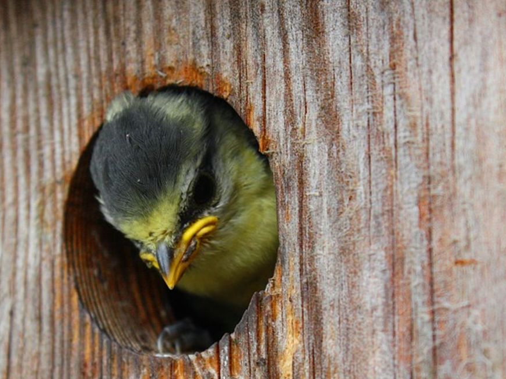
What's the range from the camera to the bird at (190,201)? (in centimeters) Answer: 15.4 cm.
